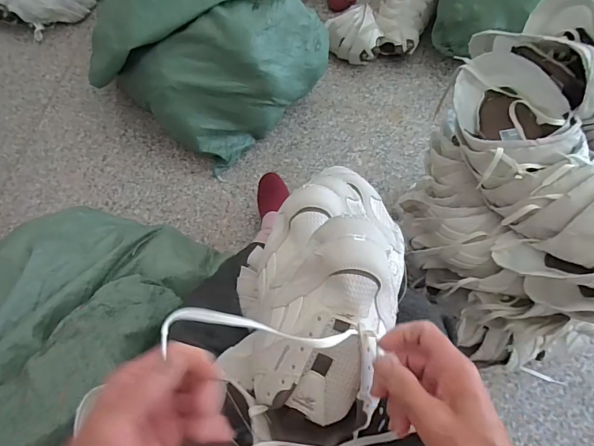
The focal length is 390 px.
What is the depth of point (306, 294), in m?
0.361
